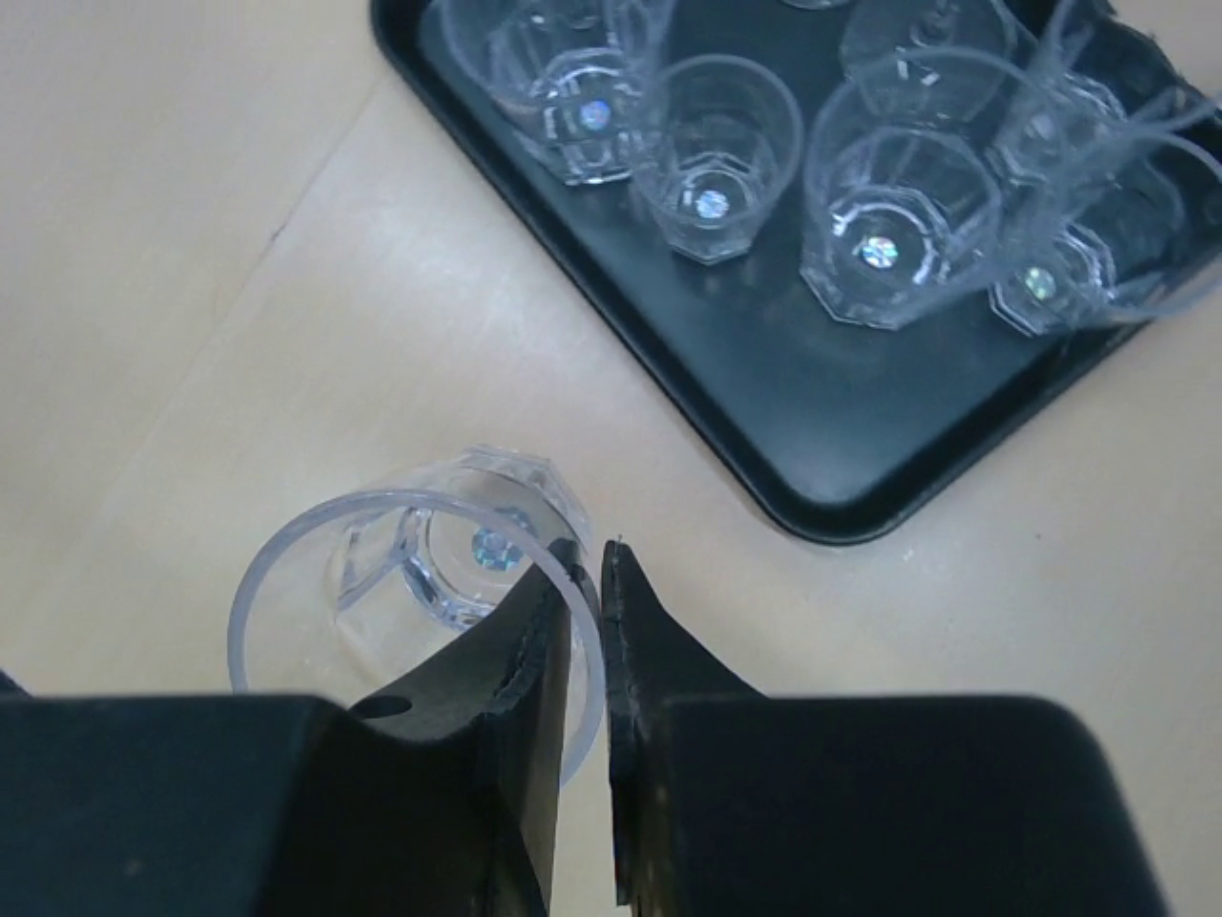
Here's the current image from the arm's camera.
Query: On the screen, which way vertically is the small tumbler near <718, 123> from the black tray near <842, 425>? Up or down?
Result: up
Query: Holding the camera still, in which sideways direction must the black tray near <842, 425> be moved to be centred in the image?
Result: left
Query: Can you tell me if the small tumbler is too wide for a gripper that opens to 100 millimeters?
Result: no
